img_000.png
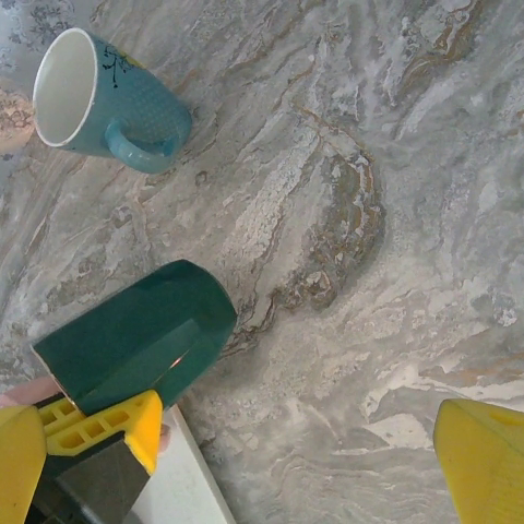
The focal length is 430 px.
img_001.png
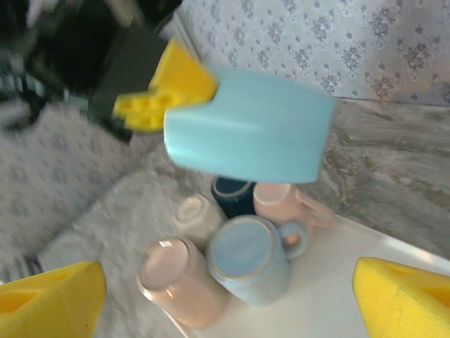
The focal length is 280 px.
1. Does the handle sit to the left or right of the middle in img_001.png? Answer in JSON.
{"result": "right"}
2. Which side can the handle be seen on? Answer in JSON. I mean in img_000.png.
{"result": "left"}
